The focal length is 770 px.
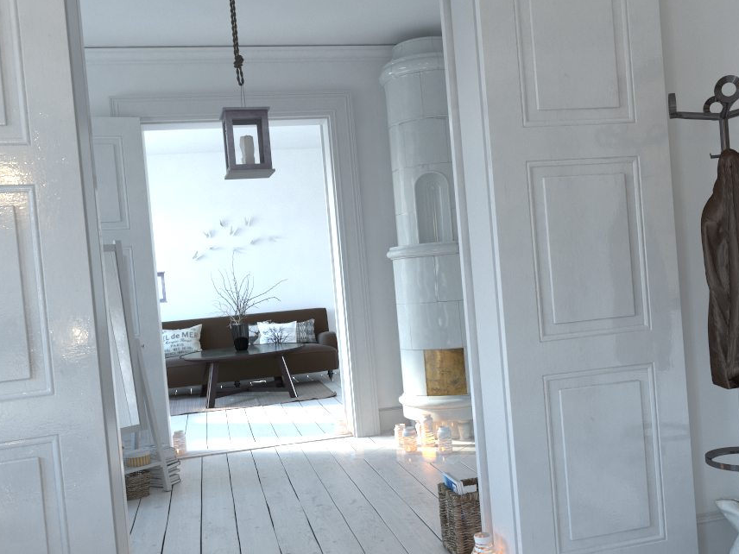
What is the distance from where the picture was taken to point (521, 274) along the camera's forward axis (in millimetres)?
2534

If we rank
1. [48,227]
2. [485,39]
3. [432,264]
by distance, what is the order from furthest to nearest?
[432,264], [485,39], [48,227]

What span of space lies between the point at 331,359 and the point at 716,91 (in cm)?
665

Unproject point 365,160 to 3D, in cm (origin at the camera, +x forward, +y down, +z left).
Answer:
(562, -85, 3)

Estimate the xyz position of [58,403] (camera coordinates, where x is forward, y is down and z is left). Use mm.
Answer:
(2219, 364, 894)

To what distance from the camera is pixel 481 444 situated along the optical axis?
9.41ft

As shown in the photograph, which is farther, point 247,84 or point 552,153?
point 247,84

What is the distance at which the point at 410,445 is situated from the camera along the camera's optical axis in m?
4.83

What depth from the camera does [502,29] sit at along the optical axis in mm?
2535

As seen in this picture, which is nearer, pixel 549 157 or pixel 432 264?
pixel 549 157

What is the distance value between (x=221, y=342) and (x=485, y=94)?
694 centimetres

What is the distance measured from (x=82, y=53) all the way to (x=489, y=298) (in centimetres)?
160

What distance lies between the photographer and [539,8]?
101 inches

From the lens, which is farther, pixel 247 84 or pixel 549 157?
pixel 247 84

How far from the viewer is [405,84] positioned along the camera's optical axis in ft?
17.1

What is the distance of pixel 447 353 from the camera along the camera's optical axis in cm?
509

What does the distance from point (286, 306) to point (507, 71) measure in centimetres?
715

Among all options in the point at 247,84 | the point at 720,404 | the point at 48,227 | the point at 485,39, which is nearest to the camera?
the point at 48,227

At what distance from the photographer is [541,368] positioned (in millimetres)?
2542

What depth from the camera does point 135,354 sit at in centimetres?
458

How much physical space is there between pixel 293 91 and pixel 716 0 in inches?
129

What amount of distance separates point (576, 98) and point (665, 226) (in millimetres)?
544

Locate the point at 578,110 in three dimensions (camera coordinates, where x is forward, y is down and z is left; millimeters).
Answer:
(2595, -567, -711)
